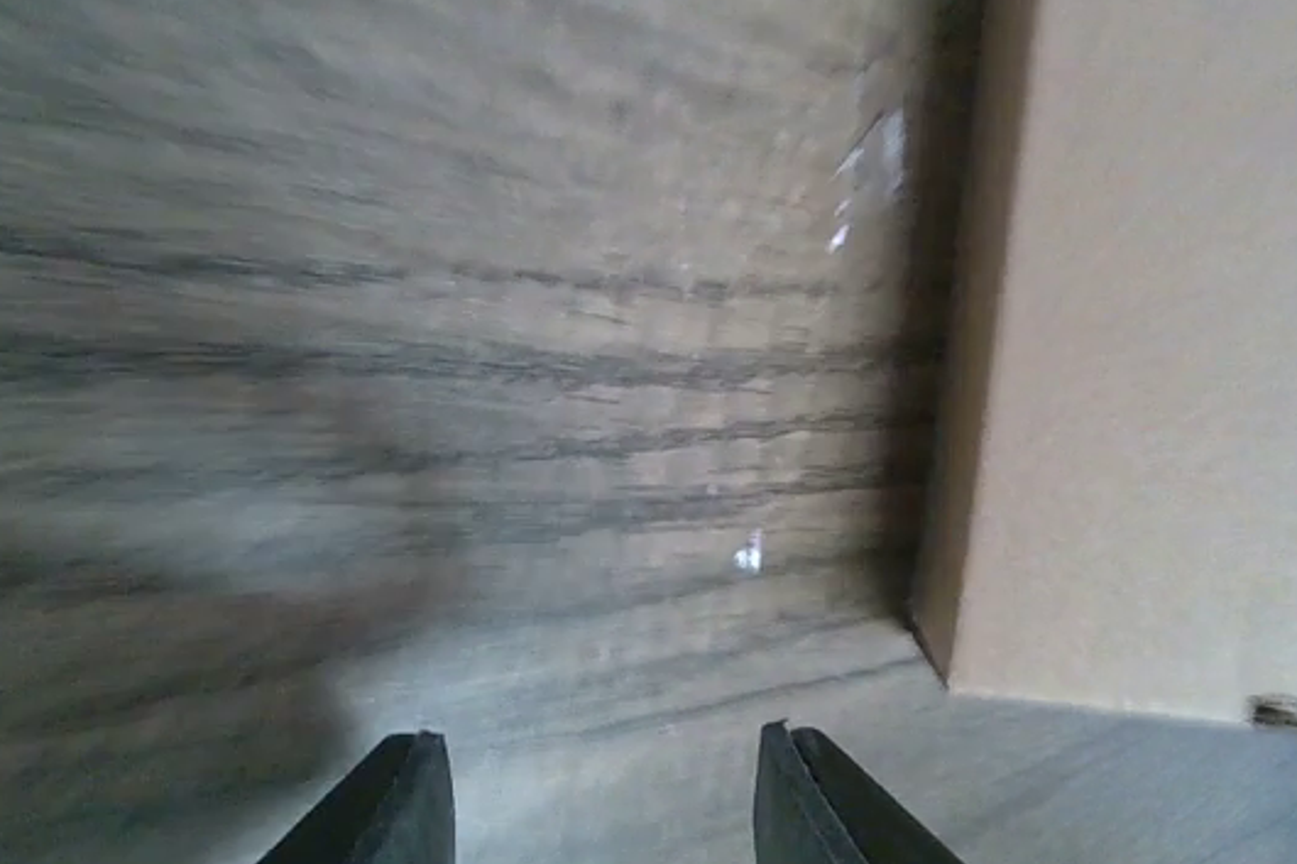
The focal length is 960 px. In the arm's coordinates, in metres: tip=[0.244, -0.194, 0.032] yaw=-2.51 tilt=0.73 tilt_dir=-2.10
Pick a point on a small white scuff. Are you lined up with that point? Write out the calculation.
Small white scuff: pixel (750, 559)
Spot straight below the gripper: (487, 714)
Gap right in the picture ≈ 0.044 m
Gap up in the picture ≈ 0.010 m
Picture right, in the arm's axes = (cos(yaw), sin(yaw)) = (cos(-2.51), sin(-2.51)) = (-0.807, -0.590)
Picture up, in the arm's axes = (-sin(yaw), cos(yaw)) = (0.590, -0.807)
Move = gap right · picture right + gap up · picture up = 0.044 · (-0.807, -0.590) + 0.010 · (0.590, -0.807) = (-0.030, -0.034) m
New position = tip + move = (0.244, -0.194) + (-0.030, -0.034) = (0.214, -0.228) m
Length of the move = √((-0.030)² + (-0.034)²) = 0.045 m
Lined up (within 0.02 m)? 0.045 ≥ 0.02, so no
